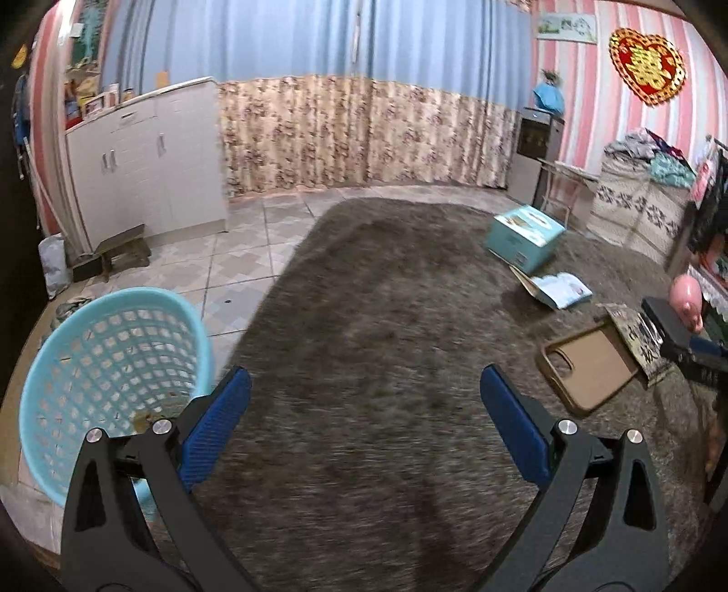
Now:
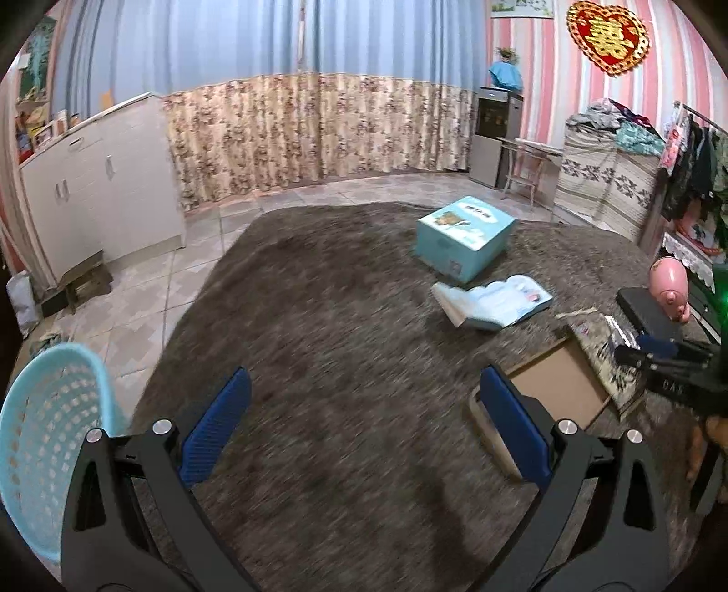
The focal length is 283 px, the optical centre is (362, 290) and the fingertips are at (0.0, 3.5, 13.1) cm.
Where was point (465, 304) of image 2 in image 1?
[534, 284]
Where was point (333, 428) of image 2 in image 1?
[442, 364]
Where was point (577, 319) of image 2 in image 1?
[613, 308]
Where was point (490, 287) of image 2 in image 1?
[546, 279]
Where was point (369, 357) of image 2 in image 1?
[464, 314]
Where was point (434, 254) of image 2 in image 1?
[502, 248]
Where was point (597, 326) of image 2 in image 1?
[629, 315]
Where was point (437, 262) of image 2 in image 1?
[505, 254]
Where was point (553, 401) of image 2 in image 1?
[589, 369]
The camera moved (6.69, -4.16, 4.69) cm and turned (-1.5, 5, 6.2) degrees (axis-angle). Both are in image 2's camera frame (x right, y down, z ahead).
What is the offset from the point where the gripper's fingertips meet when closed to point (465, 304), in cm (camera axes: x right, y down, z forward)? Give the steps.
Match in image 1: (534, 284)
Lens distortion: too large to triangulate
Depth ≈ 21.4 cm
Right of the camera ≈ 8.2 cm
Down from the camera ≈ 1.1 cm
From the fingertips = (right, down, depth) − fingertips = (8.2, 1.1, 21.4) − (0.0, 3.5, 13.1) = (8.2, -2.4, 8.3) cm
Would closing now pinch that exact spot? no
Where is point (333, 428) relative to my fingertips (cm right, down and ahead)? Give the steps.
Match in image 1: (442, 364)
Lens distortion: too large to triangulate
Depth ≈ 15.8 cm
Right of the camera ≈ -1.8 cm
Down from the camera ≈ 8.5 cm
From the fingertips = (right, down, depth) − fingertips = (-1.8, 8.5, 15.8) − (0.0, 3.5, 13.1) = (-1.8, 5.0, 2.7) cm
Would closing now pinch that exact spot? no
